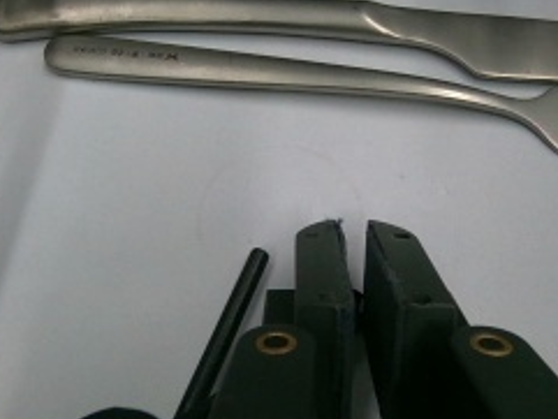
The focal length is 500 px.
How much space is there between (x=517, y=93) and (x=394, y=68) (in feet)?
0.109

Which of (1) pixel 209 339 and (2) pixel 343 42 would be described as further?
(2) pixel 343 42

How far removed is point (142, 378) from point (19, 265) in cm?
4.1

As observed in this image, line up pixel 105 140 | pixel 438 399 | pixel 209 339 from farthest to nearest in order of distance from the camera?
1. pixel 105 140
2. pixel 209 339
3. pixel 438 399

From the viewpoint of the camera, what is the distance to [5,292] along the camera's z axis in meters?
0.117

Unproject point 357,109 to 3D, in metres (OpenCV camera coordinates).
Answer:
(0.021, -0.026, 0.133)

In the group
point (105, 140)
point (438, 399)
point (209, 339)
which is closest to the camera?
point (438, 399)

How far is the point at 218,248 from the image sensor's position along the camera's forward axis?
119 mm

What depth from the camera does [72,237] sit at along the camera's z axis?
12.2 cm

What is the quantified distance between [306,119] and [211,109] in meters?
0.025

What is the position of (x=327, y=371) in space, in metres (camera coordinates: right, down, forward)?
(0.007, 0.022, 0.066)

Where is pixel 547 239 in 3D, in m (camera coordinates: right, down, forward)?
(0.064, 0.007, 0.115)

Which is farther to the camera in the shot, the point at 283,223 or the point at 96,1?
the point at 96,1

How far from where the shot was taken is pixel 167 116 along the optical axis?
135 millimetres

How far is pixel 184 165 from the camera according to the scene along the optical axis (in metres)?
0.128

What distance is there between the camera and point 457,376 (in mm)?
55

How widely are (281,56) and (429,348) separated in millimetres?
101

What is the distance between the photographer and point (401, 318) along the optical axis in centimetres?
6.2

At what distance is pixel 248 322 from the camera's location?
0.111 m

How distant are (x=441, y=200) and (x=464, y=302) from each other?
1.01 inches

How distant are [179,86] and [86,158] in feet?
0.101

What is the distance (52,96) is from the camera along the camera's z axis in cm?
14.0

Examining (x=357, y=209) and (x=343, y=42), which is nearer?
(x=357, y=209)
